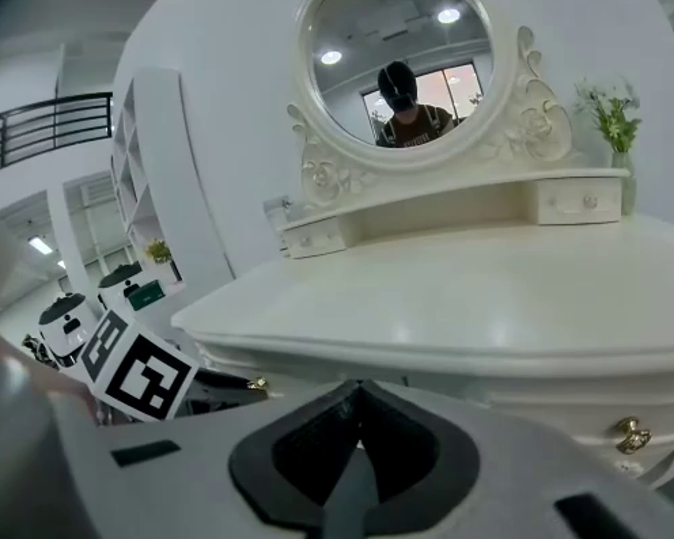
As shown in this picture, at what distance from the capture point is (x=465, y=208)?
36.8 cm

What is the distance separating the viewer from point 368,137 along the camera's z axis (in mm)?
465

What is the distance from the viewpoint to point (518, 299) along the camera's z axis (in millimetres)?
122

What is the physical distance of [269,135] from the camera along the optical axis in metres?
0.610

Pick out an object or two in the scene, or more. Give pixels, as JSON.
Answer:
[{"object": "oval mirror", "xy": [397, 63]}, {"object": "small plant", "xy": [614, 117]}]

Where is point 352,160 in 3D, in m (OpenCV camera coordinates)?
(0.034, -0.269, 0.476)

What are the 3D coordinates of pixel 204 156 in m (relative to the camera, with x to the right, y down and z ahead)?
(-0.629, -0.528, 0.835)

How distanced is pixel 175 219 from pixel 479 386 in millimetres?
1134

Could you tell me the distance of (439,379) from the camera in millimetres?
127

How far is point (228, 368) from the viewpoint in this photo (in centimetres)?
29.4

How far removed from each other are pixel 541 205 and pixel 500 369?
1.071 feet

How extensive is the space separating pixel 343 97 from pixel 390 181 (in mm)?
280

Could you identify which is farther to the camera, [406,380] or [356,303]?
[356,303]

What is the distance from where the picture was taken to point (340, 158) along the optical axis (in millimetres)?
490

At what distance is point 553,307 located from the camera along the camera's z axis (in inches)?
3.81

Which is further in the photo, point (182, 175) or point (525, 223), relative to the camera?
point (182, 175)

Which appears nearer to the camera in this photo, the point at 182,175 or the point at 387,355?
the point at 387,355

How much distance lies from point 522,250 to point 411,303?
0.571 ft
